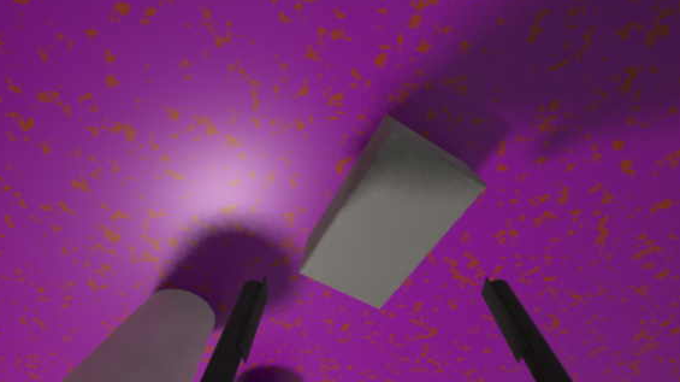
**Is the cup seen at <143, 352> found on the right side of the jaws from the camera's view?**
no

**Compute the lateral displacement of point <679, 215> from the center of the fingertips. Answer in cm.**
20.6 centimetres right

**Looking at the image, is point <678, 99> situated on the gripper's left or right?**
right

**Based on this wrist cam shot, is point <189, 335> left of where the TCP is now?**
yes

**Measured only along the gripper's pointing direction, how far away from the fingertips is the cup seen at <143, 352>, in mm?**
approximately 19 millimetres

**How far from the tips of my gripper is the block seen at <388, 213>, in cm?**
approximately 3.9 centimetres

